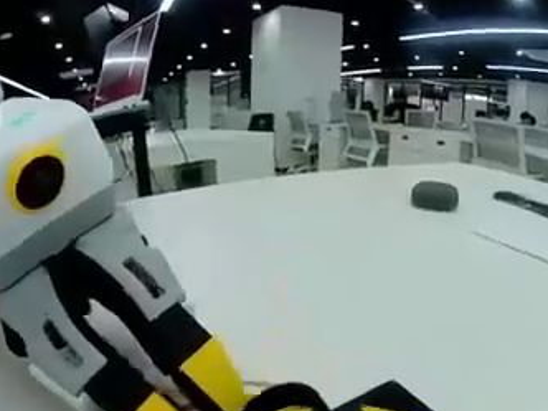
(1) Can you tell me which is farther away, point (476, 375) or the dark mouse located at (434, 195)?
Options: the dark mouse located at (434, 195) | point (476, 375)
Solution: the dark mouse located at (434, 195)
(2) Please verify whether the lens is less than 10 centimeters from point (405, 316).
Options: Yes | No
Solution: No
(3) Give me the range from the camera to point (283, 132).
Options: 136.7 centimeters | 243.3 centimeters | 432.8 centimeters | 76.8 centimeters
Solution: 432.8 centimeters
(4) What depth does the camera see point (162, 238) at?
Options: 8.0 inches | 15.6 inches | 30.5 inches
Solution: 15.6 inches
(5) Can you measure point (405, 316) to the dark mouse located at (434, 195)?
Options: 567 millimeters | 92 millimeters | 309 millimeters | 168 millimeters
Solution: 309 millimeters
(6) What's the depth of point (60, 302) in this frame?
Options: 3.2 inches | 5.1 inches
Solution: 5.1 inches
